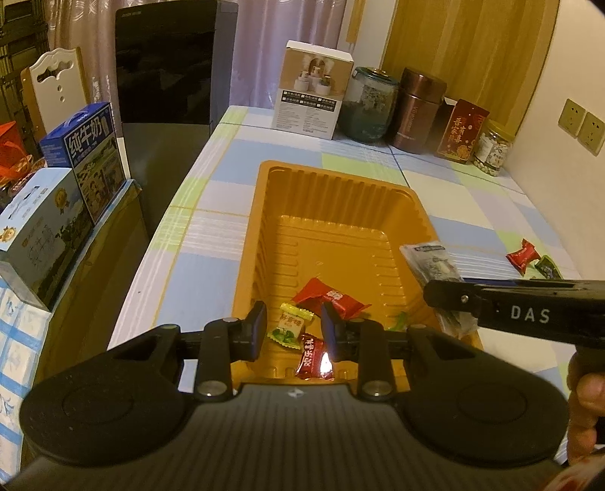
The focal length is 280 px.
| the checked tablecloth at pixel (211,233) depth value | 33.1 cm |
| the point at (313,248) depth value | 34.3 cm |
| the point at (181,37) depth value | 55.8 cm |
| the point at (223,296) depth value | 27.5 cm |
